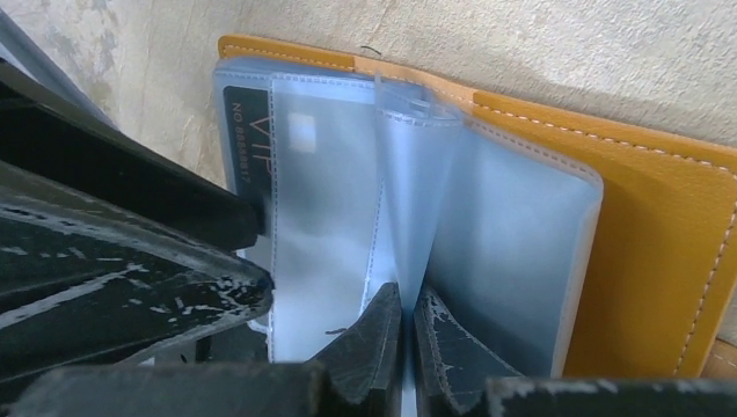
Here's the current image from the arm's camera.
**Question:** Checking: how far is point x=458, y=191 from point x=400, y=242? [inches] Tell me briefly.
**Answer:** Straight-line distance, point x=458, y=191 to point x=400, y=242: 0.7 in.

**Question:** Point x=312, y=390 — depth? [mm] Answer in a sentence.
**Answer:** Along the camera's viewing axis, point x=312, y=390 is 34 mm out.

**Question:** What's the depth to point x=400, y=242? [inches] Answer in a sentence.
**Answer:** From where the picture was taken, point x=400, y=242 is about 4.7 in away.

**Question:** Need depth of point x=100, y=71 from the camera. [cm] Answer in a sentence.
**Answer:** The distance between the lens and point x=100, y=71 is 25.9 cm.

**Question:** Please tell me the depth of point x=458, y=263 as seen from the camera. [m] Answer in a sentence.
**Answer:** Point x=458, y=263 has a depth from the camera of 0.117 m.

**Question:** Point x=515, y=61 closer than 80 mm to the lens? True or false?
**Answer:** false

